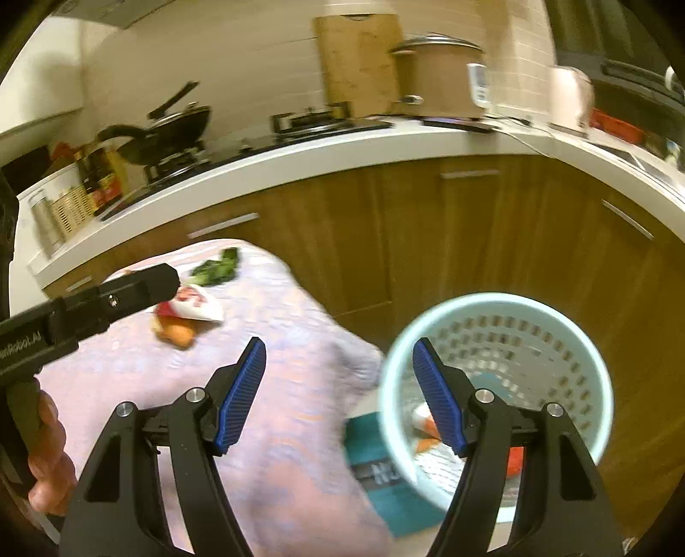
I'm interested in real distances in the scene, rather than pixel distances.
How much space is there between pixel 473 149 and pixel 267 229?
428mm

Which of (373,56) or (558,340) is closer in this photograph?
(558,340)

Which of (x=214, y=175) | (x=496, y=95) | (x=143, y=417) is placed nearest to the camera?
(x=143, y=417)

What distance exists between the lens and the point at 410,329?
0.286 metres

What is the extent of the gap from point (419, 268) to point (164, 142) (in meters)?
0.711

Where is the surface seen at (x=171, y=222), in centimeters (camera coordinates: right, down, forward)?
(-32.6, -10.9, 42.0)

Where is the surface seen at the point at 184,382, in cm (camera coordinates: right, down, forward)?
(-15.3, 10.1, 21.0)

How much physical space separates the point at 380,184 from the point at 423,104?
1.000 ft

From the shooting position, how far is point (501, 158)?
0.451 m

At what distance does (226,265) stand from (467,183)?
1.576 ft

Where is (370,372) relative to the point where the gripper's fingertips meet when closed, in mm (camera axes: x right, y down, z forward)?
(31, 68, 152)

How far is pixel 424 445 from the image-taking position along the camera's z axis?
0.308m

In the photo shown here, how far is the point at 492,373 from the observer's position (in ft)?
1.168

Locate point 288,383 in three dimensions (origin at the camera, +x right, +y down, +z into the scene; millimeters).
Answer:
(-43, 84, 199)

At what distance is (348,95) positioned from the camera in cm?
75.8

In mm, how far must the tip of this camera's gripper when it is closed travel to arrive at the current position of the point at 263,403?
105

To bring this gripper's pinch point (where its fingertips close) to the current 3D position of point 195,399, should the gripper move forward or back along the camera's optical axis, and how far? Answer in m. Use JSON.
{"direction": "back", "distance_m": 0.059}

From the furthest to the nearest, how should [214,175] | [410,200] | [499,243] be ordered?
[499,243] → [410,200] → [214,175]

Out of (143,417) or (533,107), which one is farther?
(533,107)

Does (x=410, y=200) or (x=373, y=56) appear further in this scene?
(x=373, y=56)

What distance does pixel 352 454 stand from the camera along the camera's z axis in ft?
1.278

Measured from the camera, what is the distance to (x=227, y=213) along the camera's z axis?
17.30 inches

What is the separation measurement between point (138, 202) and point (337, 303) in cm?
50.8

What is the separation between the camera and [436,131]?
1.318 ft

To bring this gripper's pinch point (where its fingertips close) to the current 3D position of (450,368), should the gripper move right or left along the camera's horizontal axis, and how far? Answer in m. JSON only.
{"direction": "right", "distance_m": 0.040}

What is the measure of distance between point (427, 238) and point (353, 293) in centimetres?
20.7

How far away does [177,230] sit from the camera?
43.4 centimetres
